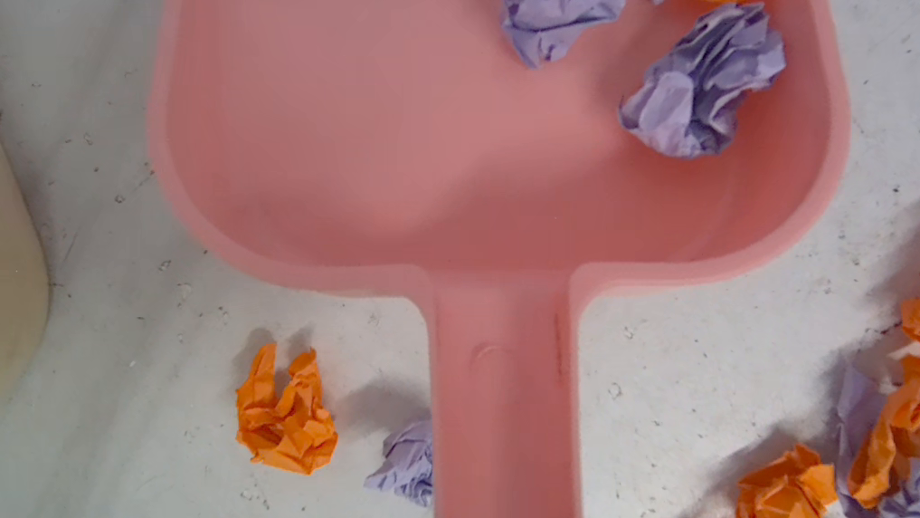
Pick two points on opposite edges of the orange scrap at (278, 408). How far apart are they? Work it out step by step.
Actual size ~ 3.0 cm
Opposite edges: (237, 408), (325, 408)
Size in the image = 325 - 237 = 88 px
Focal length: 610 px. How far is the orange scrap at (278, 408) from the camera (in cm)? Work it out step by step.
Distance from the camera = focal length * actual size / size in the image = 610 * 3.0 / 88 = 20.8 cm
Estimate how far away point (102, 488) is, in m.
0.224
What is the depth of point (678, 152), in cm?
13.4
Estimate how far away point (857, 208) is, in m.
0.185
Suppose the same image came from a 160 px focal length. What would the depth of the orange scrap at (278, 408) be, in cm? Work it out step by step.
Distance from the camera = focal length * actual size / size in the image = 160 * 3.0 / 88 = 5.5 cm
